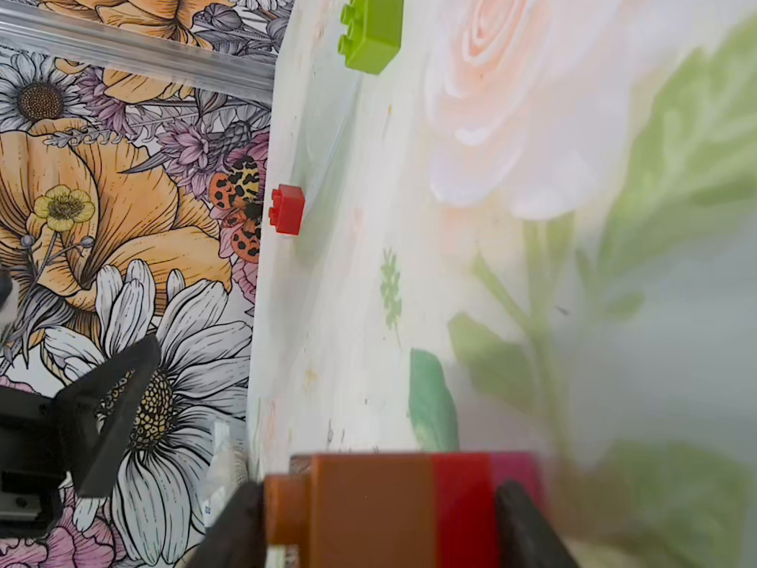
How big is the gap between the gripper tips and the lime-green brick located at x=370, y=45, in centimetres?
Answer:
19.4 centimetres
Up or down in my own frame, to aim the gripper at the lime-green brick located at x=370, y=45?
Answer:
up
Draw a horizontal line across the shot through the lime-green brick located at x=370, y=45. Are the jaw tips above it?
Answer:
no
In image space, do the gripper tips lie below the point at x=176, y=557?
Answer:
no
